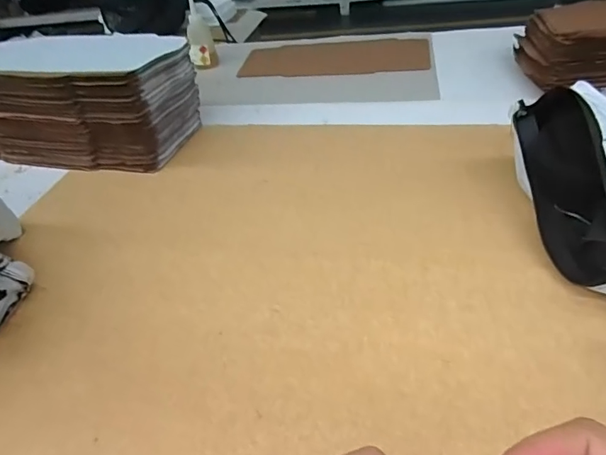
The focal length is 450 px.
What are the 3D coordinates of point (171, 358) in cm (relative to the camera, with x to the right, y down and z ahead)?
(-13.3, 13.1, 45.8)

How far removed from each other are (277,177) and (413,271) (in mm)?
275

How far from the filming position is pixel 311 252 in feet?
1.821

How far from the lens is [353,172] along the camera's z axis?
687mm

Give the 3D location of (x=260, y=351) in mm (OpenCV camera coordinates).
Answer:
(-42, 122, 451)

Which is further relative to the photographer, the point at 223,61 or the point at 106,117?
the point at 223,61

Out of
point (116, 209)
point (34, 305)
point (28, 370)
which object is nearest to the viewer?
point (28, 370)

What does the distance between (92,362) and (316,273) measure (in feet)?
0.830

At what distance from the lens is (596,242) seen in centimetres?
46.4

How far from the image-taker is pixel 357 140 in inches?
29.71

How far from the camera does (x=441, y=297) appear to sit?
1.574 ft

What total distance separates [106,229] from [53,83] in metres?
0.247

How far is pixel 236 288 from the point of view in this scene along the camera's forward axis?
518mm

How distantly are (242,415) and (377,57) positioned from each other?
867 mm

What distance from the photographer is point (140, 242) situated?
604 millimetres

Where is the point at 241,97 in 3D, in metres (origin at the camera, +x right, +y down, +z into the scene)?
(-0.141, -0.298, 1.035)

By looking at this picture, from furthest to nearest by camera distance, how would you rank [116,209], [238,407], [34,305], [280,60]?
1. [280,60]
2. [116,209]
3. [34,305]
4. [238,407]

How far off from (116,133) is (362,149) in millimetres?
388

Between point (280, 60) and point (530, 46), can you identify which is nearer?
point (530, 46)

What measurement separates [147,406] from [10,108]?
1.882 ft

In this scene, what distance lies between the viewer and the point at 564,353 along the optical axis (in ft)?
1.371

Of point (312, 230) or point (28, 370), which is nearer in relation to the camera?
point (28, 370)

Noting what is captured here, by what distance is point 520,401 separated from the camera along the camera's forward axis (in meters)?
0.390
